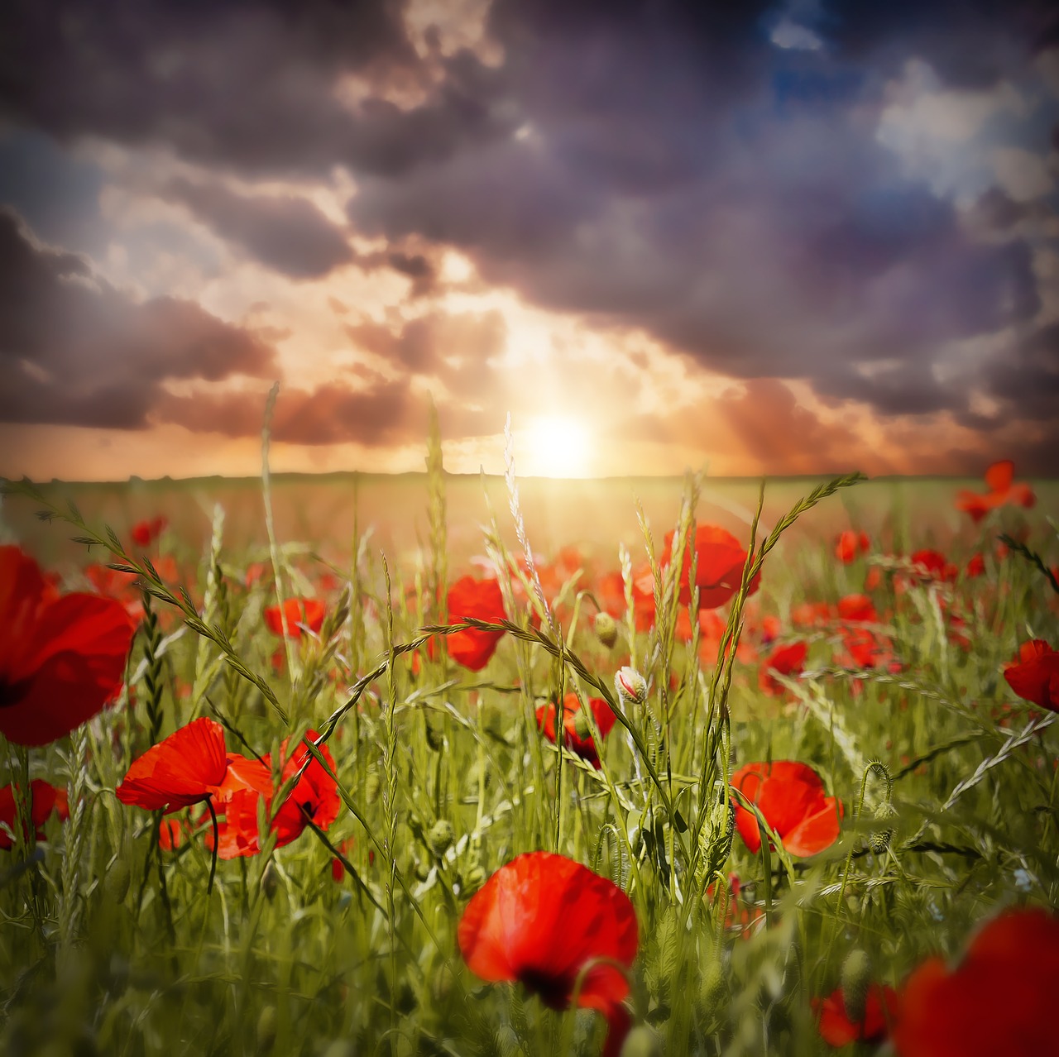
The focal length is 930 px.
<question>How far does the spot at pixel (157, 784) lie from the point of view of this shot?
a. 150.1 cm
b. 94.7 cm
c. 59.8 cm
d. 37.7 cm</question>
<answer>d. 37.7 cm</answer>
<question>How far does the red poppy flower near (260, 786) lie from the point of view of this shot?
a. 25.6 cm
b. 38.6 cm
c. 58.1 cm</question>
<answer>b. 38.6 cm</answer>
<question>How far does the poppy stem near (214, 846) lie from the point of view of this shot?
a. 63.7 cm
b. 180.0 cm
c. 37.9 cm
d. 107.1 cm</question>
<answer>c. 37.9 cm</answer>
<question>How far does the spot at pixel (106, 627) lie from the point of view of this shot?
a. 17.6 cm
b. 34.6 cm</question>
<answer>b. 34.6 cm</answer>
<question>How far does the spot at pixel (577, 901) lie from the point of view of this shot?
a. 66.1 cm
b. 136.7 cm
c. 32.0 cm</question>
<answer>c. 32.0 cm</answer>
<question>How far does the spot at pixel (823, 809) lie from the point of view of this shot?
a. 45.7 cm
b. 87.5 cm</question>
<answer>a. 45.7 cm</answer>
